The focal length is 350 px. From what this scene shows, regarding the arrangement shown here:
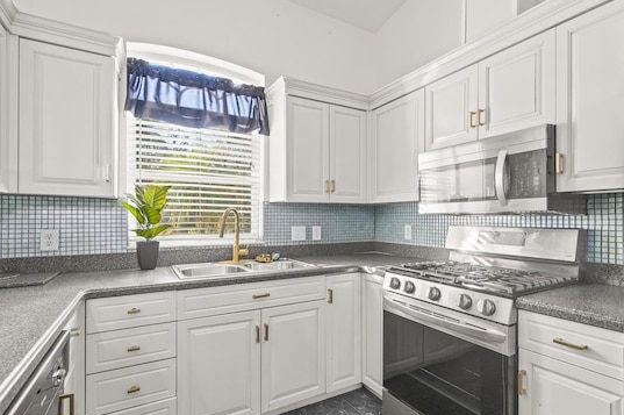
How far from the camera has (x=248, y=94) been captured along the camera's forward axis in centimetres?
282

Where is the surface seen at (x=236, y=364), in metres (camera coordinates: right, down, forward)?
(-0.44, 0.92, 2.05)

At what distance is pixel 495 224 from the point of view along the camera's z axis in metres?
2.31

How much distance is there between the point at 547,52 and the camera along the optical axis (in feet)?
5.72

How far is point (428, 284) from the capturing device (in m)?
1.86

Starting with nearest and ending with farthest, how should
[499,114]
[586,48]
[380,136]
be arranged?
[586,48] → [499,114] → [380,136]

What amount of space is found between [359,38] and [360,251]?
2051 millimetres

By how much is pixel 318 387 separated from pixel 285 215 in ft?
4.41

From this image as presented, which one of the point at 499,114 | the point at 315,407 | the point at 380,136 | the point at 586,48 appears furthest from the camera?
the point at 380,136

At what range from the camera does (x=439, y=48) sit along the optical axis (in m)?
2.84

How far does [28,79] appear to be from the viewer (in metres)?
1.88

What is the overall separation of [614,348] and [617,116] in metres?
0.97

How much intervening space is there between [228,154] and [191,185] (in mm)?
393

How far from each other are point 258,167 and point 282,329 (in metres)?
1.38

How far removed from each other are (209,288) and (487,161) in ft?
5.61

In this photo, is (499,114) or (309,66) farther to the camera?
(309,66)

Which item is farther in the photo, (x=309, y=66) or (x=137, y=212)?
(x=309, y=66)

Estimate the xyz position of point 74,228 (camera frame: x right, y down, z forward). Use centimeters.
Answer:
(-147, 13, 225)

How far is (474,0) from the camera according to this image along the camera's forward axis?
223cm

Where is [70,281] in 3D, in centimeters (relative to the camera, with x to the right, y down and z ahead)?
(-126, 39, 189)

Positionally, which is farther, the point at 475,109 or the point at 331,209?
the point at 331,209

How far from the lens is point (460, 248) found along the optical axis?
8.00 feet

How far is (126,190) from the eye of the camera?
2495 mm
